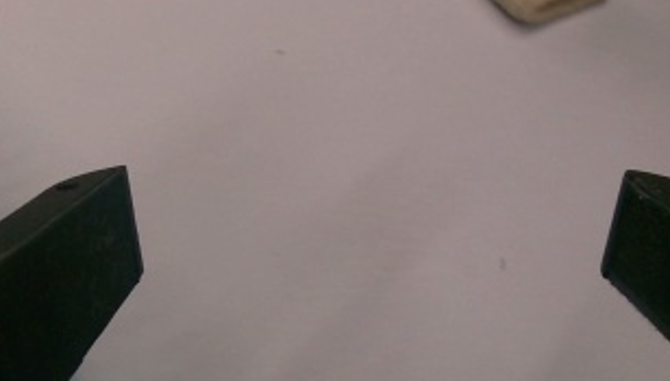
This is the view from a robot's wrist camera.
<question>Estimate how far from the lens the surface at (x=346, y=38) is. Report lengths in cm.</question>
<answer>The surface at (x=346, y=38) sits about 27.3 cm away.</answer>
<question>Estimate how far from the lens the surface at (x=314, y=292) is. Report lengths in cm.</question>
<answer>The surface at (x=314, y=292) sits about 20.2 cm away.</answer>
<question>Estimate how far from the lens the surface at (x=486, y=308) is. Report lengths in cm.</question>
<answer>The surface at (x=486, y=308) sits about 20.1 cm away.</answer>
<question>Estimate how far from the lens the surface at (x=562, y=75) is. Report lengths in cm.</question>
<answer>The surface at (x=562, y=75) sits about 26.4 cm away.</answer>
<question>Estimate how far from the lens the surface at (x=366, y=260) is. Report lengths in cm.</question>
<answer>The surface at (x=366, y=260) sits about 21.0 cm away.</answer>
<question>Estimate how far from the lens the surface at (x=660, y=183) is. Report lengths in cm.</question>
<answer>The surface at (x=660, y=183) sits about 7.5 cm away.</answer>
